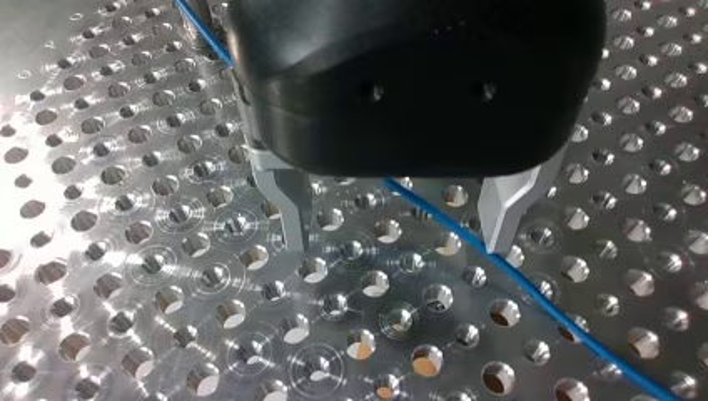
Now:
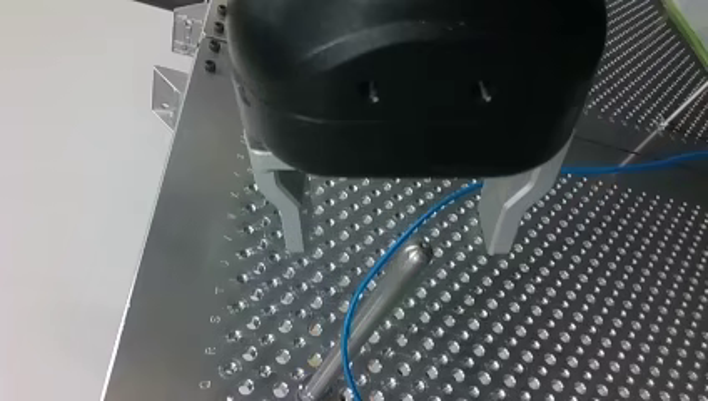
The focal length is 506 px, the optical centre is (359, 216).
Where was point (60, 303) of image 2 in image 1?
out of view
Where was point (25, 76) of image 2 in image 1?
out of view
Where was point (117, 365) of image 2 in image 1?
out of view
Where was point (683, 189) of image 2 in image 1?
out of view
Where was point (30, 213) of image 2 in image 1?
out of view
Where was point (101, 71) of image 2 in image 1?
out of view
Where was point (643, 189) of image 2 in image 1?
out of view
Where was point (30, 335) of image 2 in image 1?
out of view
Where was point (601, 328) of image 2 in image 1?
out of view
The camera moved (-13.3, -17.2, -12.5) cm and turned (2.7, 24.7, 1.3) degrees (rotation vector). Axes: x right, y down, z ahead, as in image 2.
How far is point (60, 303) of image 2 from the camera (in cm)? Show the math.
In image 1: out of view, so can't triangulate
Depth ≈ 29.5 cm
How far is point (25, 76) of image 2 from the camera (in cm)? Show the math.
In image 1: out of view, so can't triangulate
Depth ≈ 42.1 cm
